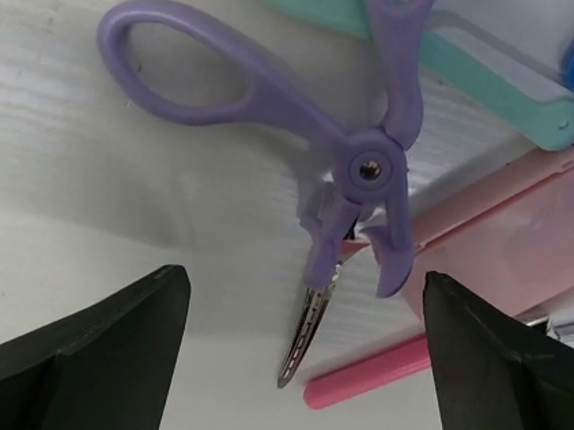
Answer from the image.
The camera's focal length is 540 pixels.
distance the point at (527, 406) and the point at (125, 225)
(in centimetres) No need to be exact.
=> approx. 11 centimeters
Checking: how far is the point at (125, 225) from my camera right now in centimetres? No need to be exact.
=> approx. 15 centimeters
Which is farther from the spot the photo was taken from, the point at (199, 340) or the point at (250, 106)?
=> the point at (199, 340)
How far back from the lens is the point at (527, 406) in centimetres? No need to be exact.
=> approx. 7 centimeters
